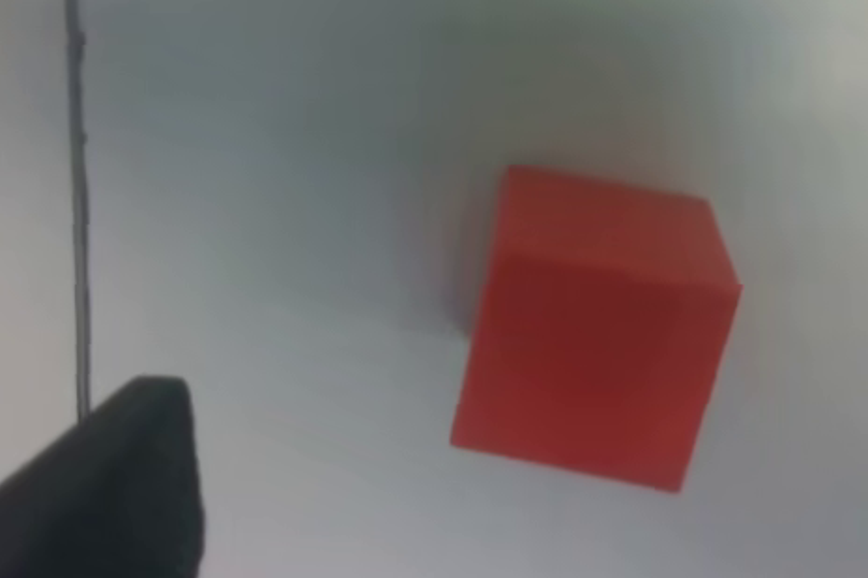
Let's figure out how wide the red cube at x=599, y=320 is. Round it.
The red cube at x=599, y=320 has a width of 0.04 m.
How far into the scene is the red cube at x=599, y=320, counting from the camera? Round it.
Measured from the camera, the red cube at x=599, y=320 is 0.18 m away.
